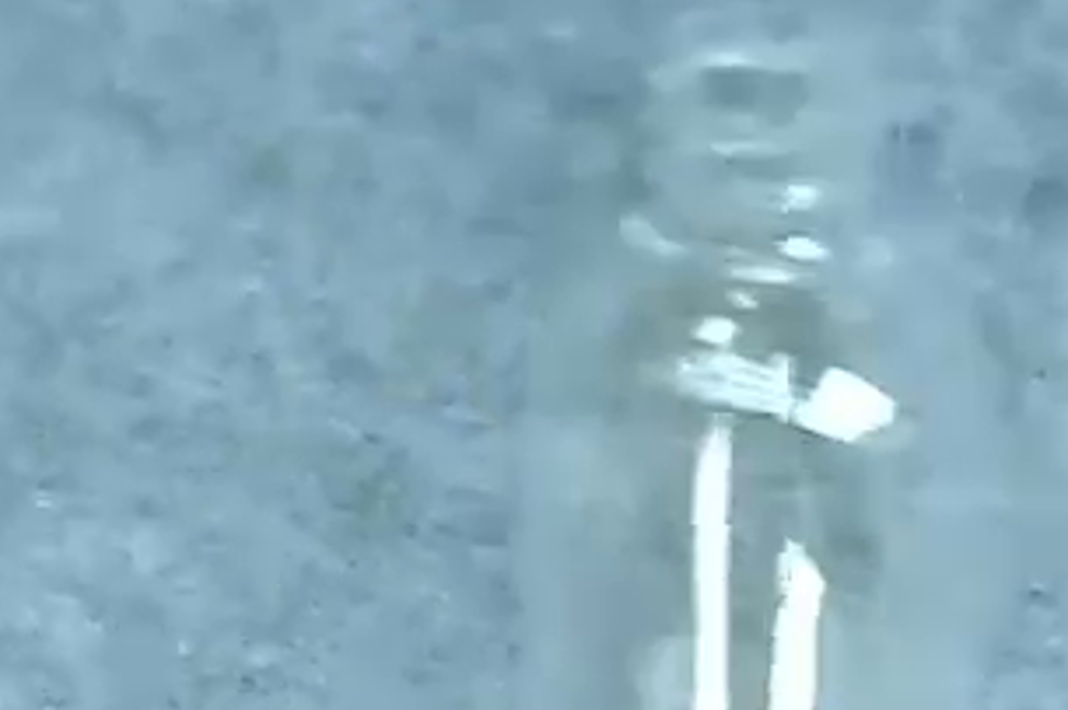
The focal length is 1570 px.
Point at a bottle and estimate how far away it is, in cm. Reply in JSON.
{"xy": [761, 550], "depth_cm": 16.7}
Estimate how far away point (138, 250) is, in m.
0.16
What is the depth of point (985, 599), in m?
0.17
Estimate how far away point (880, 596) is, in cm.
16.8
